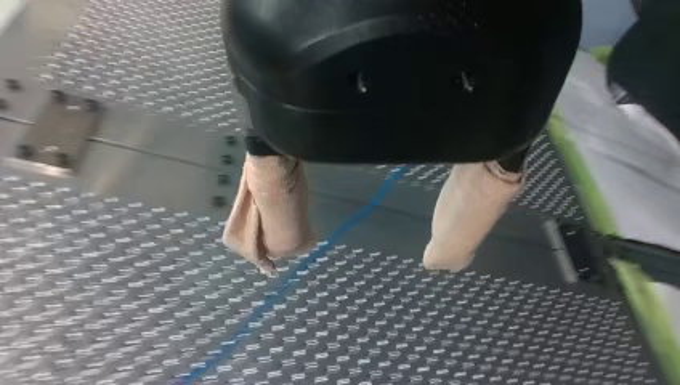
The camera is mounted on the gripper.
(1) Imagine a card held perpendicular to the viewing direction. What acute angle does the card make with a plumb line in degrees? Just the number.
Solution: 42
